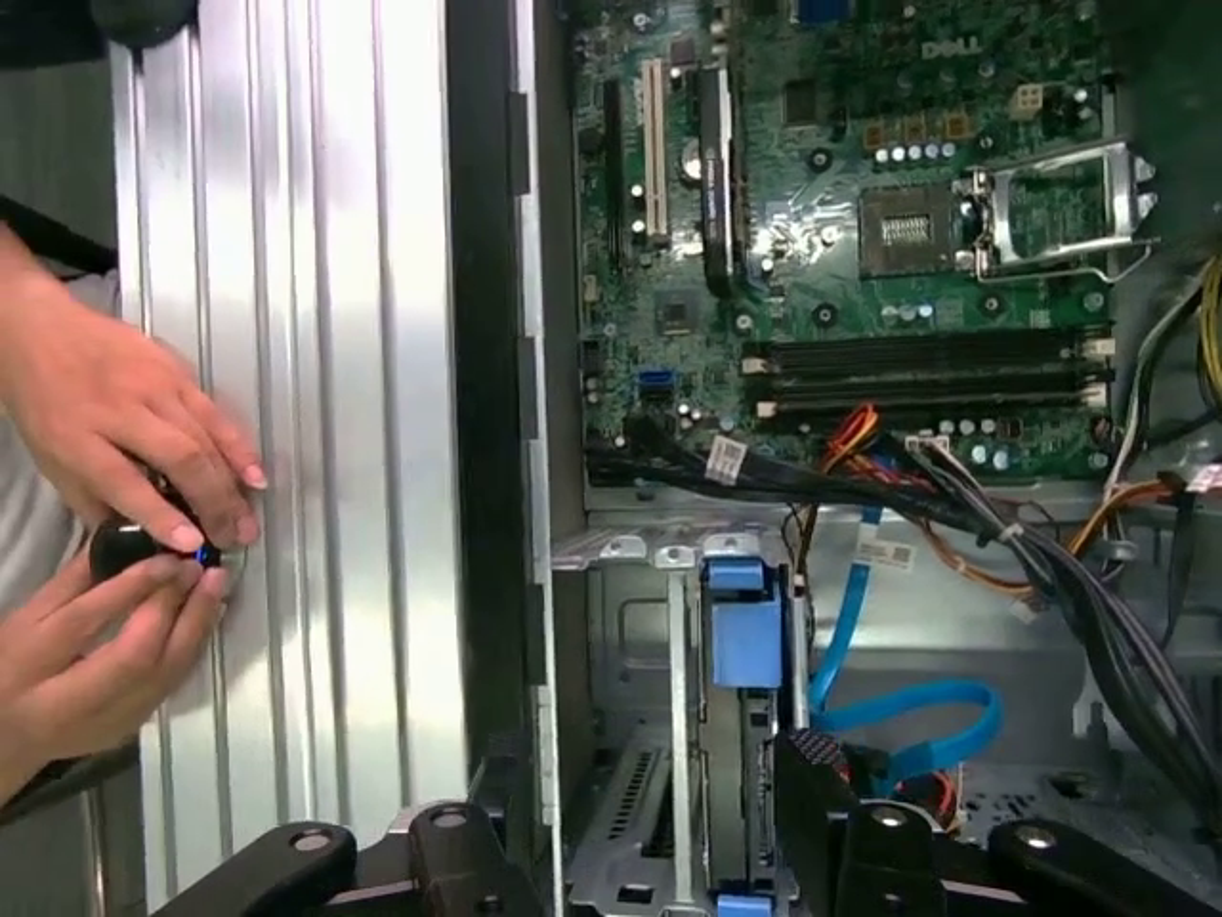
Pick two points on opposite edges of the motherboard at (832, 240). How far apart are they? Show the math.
Physical size ≈ 24.6 cm
Edge pixels: (581, 240), (1135, 240)
Apparent size = 1135 - 581 = 554 px
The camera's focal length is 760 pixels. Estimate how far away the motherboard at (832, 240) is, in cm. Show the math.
Depth = focal length * physical size / apparent size = 760 * 24.6 / 554 = 33.7 cm
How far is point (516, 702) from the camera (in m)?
0.232
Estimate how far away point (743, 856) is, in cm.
24.0
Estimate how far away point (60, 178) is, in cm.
138.2
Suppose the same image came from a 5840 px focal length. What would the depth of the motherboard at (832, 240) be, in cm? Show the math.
Depth = focal length * physical size / apparent size = 5840 * 24.6 / 554 = 259.3 cm
